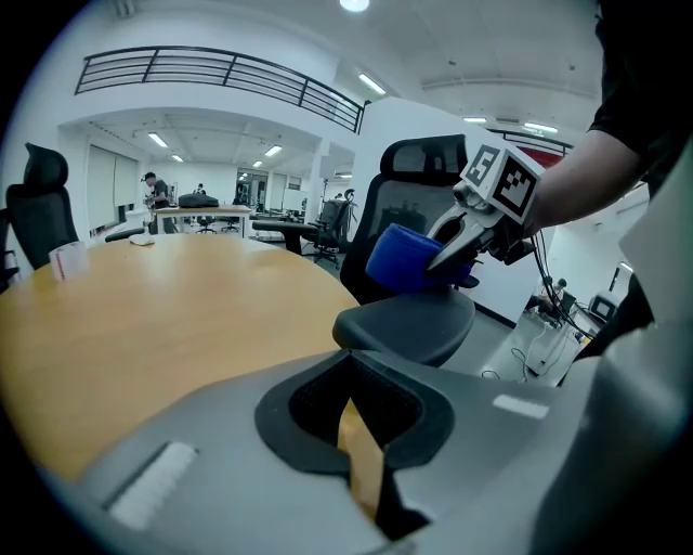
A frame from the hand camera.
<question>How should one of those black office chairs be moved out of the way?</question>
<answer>Hold it by the backrest and push it slowly, keeping clear of any cables on the floor.</answer>
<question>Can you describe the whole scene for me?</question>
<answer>A wide-angle view shows a bright, white-walled workspace with a rounded wooden table, black office chairs and a railed balcony above. On the right, someone's arm is by a gripper with black-and-white square markers, which is holding a blue object. Other people and desks can be seen in the background.</answer>
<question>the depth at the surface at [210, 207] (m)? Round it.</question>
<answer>1.4</answer>
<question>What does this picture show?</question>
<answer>It shows a gripper holding up a blue object beside a wooden table in an open office-like room, seen from a camera on another gripper.</answer>
